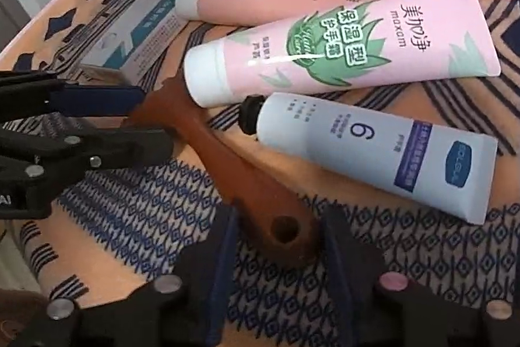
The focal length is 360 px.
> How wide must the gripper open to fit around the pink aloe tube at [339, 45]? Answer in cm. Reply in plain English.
About 3.8 cm across.
